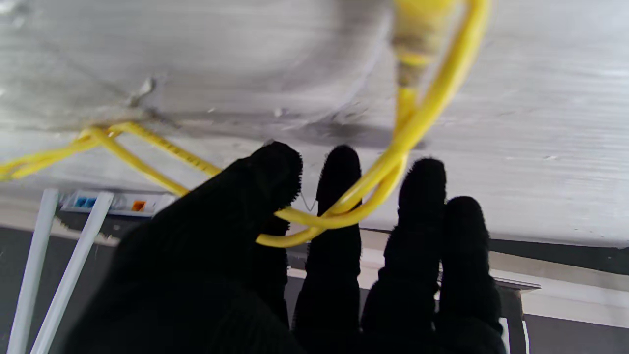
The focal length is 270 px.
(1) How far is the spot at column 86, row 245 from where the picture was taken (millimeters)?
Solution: roughly 273 millimeters
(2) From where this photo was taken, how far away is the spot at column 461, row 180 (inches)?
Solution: roughly 6.8 inches
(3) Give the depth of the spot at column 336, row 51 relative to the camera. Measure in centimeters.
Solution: roughly 7.5 centimeters
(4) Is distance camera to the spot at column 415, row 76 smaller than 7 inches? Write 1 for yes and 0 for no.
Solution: 1
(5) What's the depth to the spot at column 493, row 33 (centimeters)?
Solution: roughly 6.5 centimeters
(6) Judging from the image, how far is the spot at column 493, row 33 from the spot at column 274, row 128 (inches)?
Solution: roughly 3.4 inches
